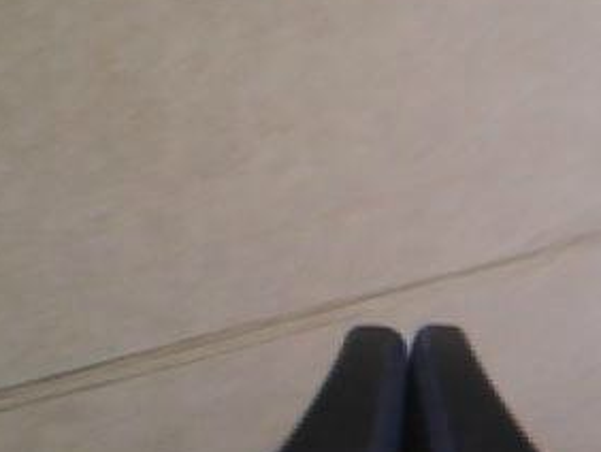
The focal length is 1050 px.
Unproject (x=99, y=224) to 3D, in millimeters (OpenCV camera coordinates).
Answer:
(-55, -1, 295)

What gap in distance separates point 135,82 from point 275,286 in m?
0.077

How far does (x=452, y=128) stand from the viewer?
0.269 metres

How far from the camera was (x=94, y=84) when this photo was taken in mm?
309

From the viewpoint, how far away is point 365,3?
28.7 centimetres

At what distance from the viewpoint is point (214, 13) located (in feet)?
0.997

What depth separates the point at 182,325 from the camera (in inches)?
11.01

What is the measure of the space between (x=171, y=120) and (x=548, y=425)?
132 millimetres

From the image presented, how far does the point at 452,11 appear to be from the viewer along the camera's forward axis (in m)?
0.277

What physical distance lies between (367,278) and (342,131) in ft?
0.135

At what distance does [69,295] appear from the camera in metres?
0.292

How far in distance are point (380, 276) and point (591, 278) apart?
52 mm

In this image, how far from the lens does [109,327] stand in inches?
11.24

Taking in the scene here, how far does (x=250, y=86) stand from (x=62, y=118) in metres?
0.057

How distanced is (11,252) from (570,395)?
156 millimetres

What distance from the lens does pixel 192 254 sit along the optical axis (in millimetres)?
284

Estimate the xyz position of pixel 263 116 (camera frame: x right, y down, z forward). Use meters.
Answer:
(-0.010, -0.030, 0.289)

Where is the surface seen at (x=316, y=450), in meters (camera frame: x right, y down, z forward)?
(0.001, 0.019, 0.092)
